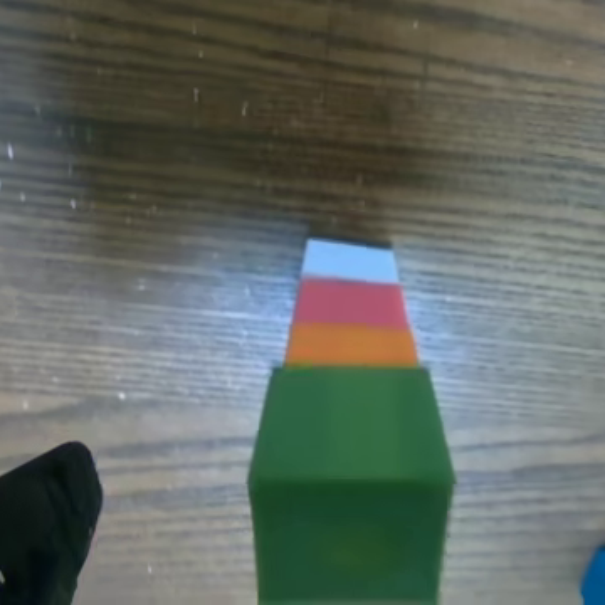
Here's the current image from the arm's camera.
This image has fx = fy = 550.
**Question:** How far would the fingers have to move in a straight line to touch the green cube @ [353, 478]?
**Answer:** 2.3 centimetres

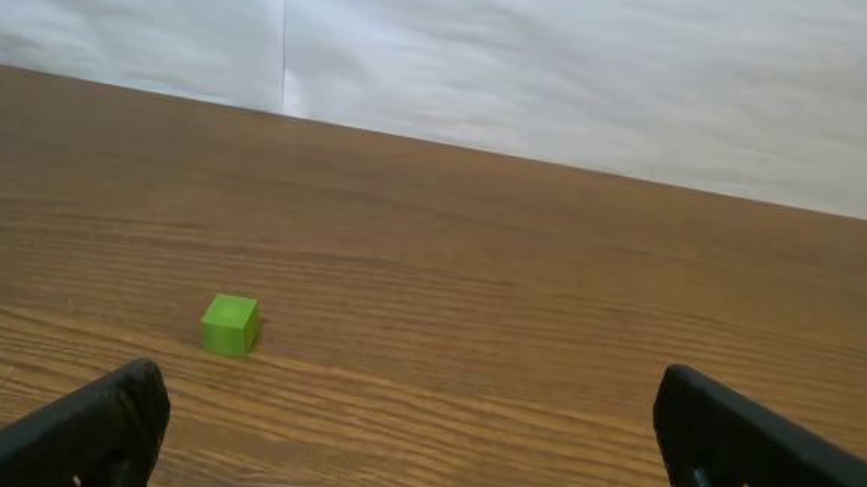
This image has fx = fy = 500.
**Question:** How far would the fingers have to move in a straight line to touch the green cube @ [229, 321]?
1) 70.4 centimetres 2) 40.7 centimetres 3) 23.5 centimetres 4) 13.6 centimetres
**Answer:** 3

